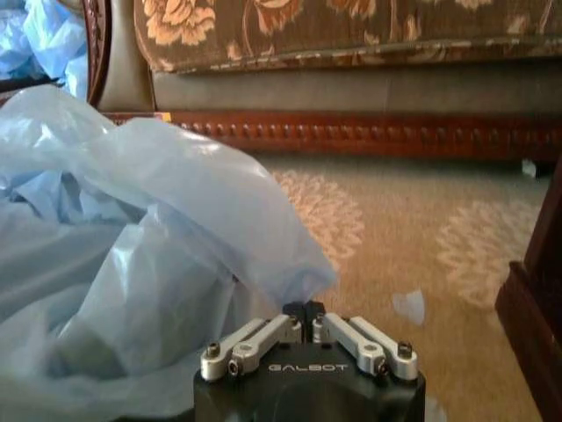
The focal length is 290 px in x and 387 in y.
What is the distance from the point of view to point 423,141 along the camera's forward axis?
0.717 metres

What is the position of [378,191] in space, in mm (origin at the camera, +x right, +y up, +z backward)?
(256, 54, -774)

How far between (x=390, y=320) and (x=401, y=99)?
43.4 centimetres

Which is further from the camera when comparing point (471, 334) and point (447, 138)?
point (447, 138)

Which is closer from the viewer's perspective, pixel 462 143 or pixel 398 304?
pixel 398 304

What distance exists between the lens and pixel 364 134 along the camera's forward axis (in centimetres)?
74.4

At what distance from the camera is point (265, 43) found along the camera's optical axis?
651 mm

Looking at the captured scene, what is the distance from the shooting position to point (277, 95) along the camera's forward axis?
77.1 cm

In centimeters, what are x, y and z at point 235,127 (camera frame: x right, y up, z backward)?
(-13.9, 19.4, -81.2)

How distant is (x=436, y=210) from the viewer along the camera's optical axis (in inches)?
27.33

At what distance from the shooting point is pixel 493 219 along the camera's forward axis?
25.64 inches

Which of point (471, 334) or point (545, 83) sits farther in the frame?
point (545, 83)

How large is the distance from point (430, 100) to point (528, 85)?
0.199 metres

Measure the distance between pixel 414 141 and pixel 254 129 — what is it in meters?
0.424

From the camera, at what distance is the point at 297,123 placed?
77.6 centimetres

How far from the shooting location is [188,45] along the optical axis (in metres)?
0.690

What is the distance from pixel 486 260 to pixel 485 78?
1.057 ft

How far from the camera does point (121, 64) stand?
0.825m

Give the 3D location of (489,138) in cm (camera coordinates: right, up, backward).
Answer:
(49.5, 14.4, -68.5)

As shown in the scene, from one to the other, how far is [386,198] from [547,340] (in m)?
0.427

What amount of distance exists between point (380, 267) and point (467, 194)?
350mm
